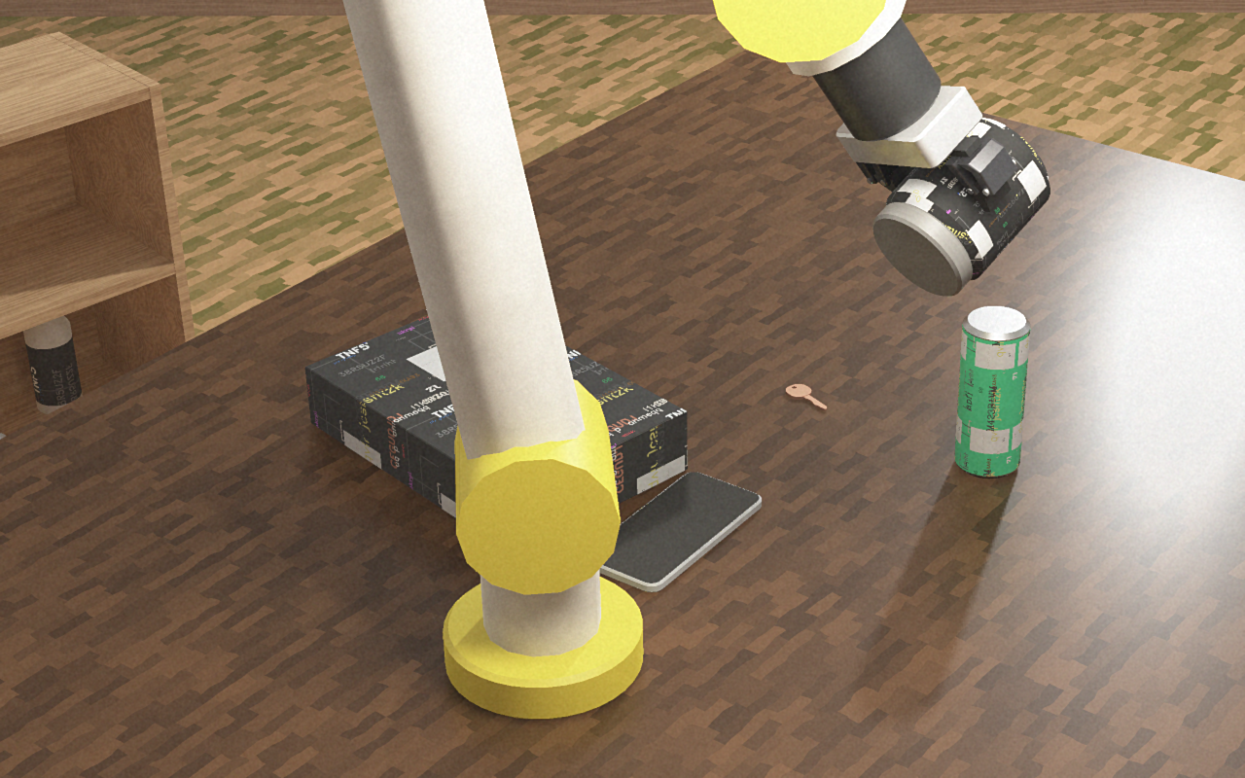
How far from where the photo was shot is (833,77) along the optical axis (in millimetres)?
1368

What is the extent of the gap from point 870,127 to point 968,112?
0.061 metres

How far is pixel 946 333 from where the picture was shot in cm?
201.1

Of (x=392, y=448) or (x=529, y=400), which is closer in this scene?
(x=529, y=400)

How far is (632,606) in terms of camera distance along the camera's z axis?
1.602 m

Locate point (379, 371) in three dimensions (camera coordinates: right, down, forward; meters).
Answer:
(-0.203, -0.015, 1.863)

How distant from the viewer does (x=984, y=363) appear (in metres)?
1.744

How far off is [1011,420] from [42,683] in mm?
768

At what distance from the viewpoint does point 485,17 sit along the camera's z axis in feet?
4.435

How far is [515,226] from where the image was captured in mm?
1400

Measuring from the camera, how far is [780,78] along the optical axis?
8.322 ft

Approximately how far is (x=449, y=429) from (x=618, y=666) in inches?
12.20

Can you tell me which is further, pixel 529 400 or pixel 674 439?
pixel 674 439

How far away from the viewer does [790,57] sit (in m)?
1.324

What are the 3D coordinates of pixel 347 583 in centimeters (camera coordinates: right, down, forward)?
(-20.9, 14.8, 169.5)

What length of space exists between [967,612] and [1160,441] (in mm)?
301

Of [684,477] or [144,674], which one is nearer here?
[144,674]
